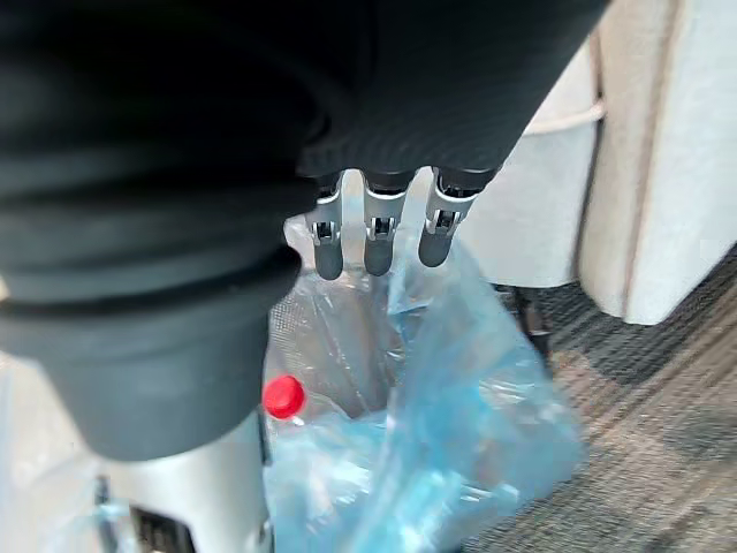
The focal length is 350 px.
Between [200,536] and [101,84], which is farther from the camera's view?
[200,536]

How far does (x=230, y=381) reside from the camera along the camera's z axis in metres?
0.06

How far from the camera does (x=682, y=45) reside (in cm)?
16.8

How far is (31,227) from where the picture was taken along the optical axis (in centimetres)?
4.0

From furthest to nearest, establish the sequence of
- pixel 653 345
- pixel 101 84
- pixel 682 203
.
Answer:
1. pixel 653 345
2. pixel 682 203
3. pixel 101 84

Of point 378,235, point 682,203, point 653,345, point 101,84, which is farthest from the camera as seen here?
point 653,345

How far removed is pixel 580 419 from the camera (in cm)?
34.7

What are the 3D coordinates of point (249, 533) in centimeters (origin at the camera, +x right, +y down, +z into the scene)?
(-2.3, 5.1, 7.2)

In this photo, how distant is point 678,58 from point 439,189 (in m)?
0.17

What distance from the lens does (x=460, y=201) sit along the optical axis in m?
0.12

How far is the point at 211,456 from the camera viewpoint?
0.06 m

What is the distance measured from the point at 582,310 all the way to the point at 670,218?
0.20m

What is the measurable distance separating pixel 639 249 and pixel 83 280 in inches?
12.58

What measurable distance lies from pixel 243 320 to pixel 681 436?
423 mm

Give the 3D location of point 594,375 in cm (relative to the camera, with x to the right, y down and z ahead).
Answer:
(25.2, 9.0, 37.0)

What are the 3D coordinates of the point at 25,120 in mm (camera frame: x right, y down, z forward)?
(-34, -18, 35)

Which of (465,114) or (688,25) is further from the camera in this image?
(688,25)

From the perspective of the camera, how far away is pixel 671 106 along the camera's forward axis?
189 mm

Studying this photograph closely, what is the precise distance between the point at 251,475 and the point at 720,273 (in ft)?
1.80

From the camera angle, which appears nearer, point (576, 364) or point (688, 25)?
point (688, 25)

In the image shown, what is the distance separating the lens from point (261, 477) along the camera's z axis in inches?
2.99

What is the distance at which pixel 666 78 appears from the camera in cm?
17.6

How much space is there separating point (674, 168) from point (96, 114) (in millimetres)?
298
